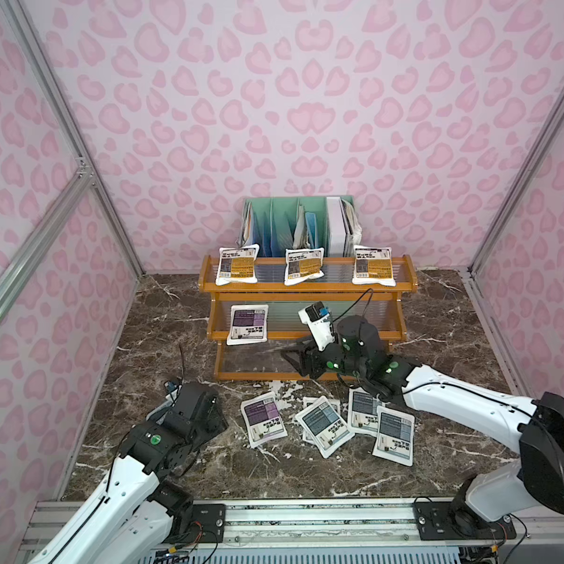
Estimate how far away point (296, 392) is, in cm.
94.8
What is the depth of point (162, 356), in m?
1.03
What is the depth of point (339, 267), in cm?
104.1
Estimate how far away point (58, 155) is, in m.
0.85
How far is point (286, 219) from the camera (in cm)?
107.9
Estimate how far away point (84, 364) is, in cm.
97.6
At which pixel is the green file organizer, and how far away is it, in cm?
(332, 224), 97.6 cm
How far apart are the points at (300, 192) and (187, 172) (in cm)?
32.8
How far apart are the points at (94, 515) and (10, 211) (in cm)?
61.8
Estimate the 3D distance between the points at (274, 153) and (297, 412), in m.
0.70
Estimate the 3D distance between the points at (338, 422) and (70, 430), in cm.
69.1
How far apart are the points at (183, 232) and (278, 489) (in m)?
0.81
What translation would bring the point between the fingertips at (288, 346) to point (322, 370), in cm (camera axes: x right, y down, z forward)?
7.0, 4.2, -6.4
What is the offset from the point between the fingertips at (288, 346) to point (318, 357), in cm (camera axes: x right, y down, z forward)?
6.0, 1.3, -8.5
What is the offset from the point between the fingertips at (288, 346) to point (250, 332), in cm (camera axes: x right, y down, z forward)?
-9.4, -2.2, 7.8
